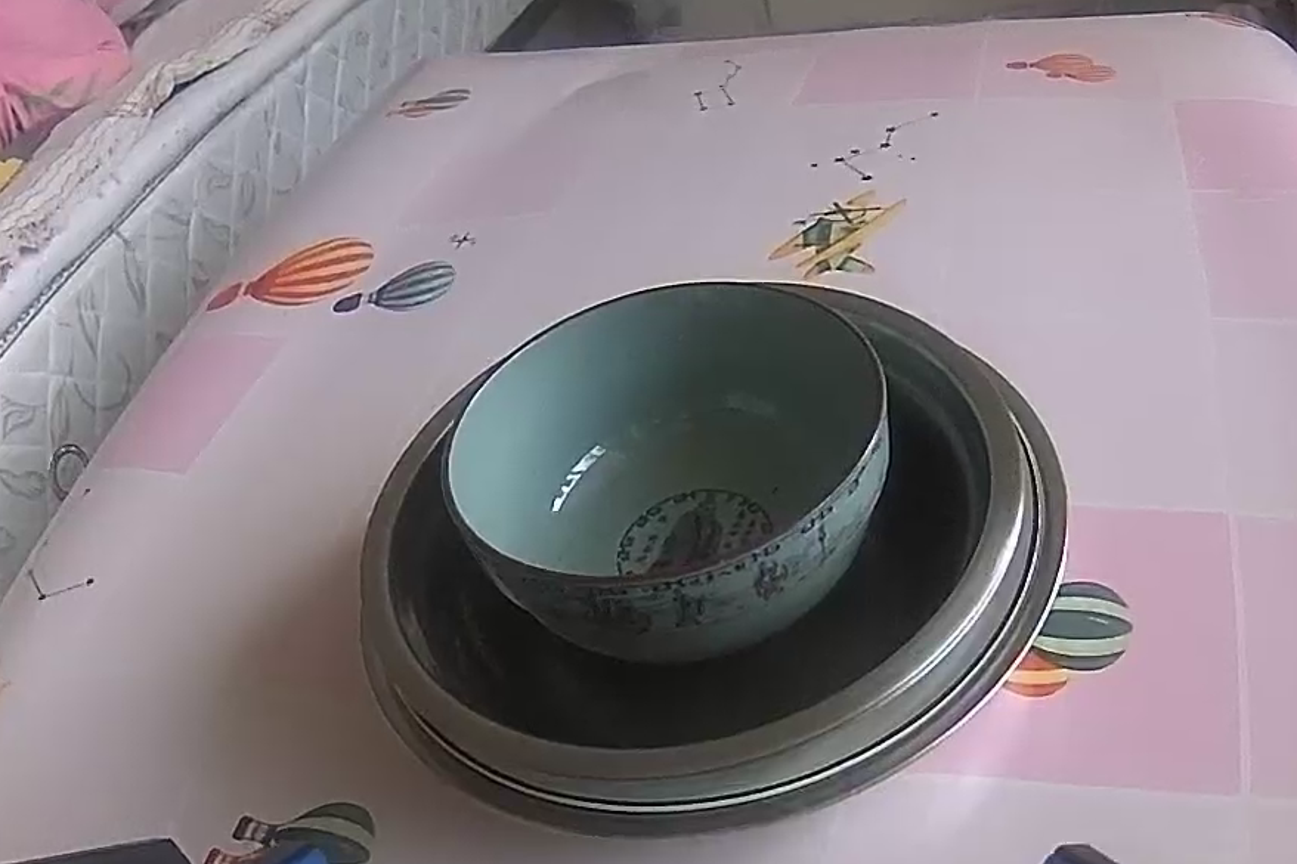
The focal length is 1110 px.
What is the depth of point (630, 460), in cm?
32.5
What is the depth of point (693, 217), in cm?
49.3
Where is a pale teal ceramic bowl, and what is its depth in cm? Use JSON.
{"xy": [668, 471], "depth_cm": 32.4}
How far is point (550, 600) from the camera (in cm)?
25.8
